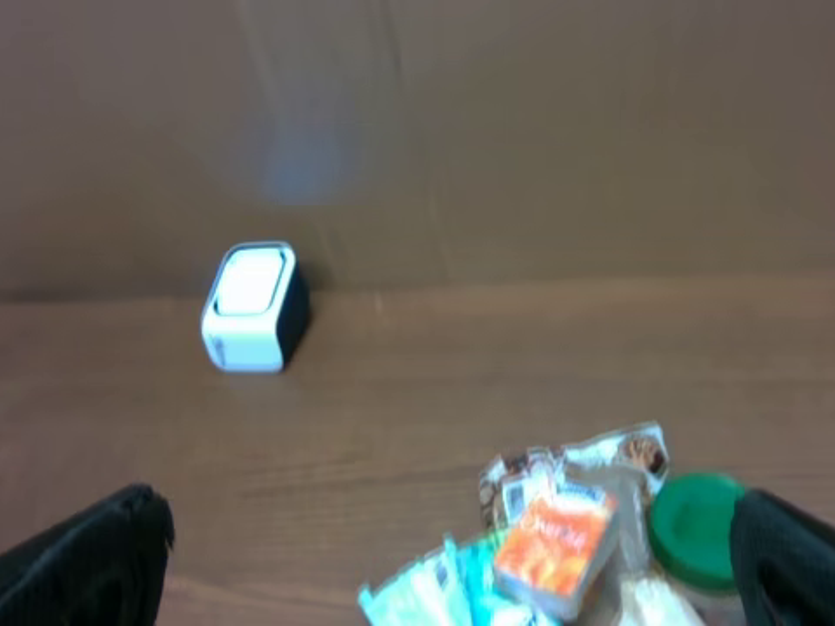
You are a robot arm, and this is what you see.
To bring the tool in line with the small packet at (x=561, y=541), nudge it right.
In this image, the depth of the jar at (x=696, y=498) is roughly 330 mm.
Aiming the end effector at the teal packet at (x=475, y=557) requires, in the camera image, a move down.
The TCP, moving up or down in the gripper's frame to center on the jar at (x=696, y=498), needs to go 166 mm down.
